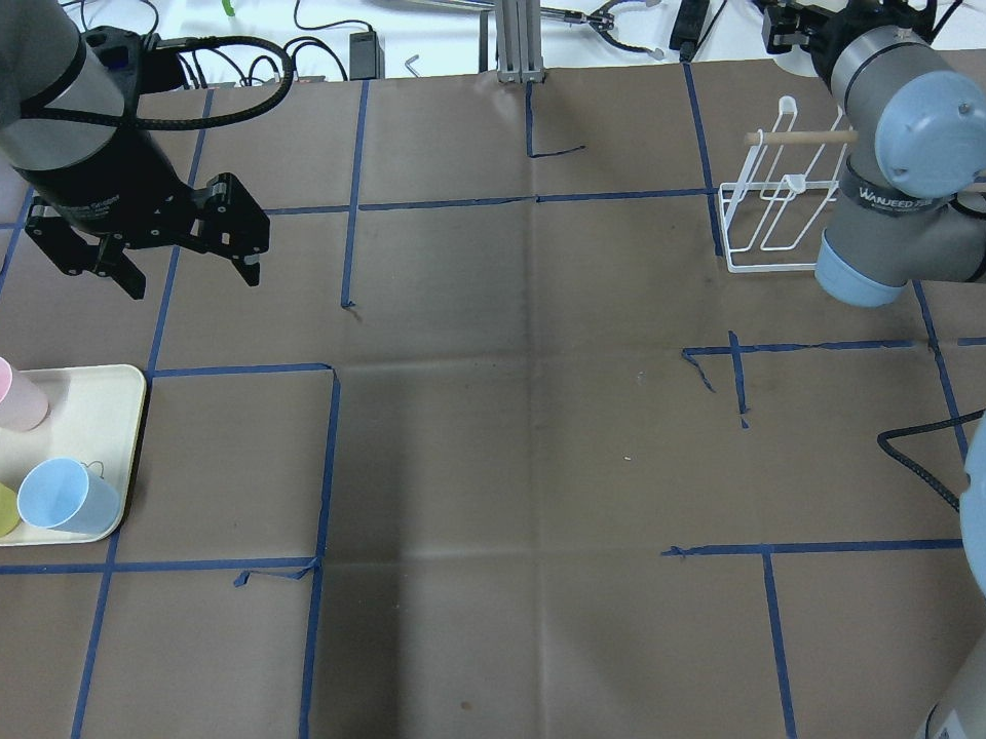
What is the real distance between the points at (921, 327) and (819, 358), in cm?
13.4
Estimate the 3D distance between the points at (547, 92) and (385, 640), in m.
0.776
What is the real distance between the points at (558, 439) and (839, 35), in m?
0.487
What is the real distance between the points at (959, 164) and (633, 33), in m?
0.837
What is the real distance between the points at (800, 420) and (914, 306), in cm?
21.7
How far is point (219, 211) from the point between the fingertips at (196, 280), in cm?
11.0
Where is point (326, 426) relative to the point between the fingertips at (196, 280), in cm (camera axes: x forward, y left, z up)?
29.2, -2.5, -14.0
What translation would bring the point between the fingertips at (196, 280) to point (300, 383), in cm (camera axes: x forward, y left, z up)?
32.0, 1.4, -8.8
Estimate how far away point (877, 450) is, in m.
0.812
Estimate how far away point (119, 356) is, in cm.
91.3
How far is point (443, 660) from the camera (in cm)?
74.4
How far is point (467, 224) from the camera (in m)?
0.970
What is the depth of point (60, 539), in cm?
82.1
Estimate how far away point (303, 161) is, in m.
1.034
